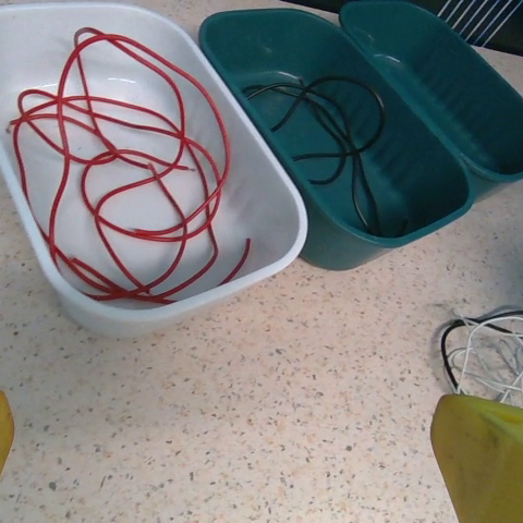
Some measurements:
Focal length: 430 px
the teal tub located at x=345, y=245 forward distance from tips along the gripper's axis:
19 centimetres
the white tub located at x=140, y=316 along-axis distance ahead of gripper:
10 centimetres
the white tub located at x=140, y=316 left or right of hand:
left
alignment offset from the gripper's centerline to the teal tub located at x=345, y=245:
8 centimetres to the right and 5 centimetres down
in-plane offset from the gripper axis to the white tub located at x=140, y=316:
4 centimetres to the left and 4 centimetres down
